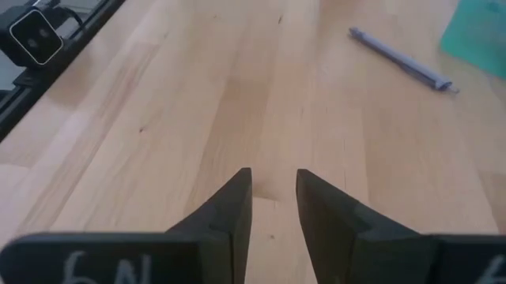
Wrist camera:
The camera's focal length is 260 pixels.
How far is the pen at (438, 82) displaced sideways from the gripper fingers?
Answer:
right 185 millimetres
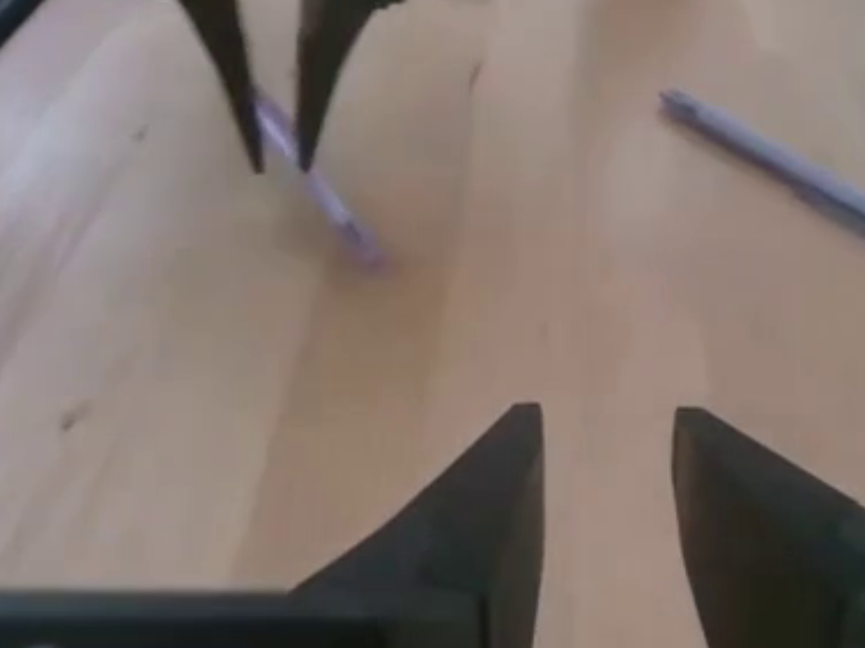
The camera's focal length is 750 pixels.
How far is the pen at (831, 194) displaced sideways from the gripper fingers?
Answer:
right 111 millimetres
